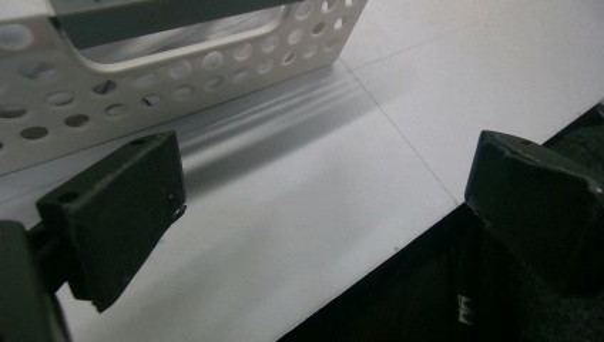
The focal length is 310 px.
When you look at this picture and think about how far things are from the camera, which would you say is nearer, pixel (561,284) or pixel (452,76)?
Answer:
pixel (561,284)
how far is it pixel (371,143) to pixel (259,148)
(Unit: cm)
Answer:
roughly 6.5 centimetres
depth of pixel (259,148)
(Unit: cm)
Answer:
roughly 16.6 centimetres
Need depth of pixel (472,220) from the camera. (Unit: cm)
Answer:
roughly 18.0 centimetres
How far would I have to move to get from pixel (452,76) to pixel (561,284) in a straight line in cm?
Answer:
roughly 19.1 centimetres
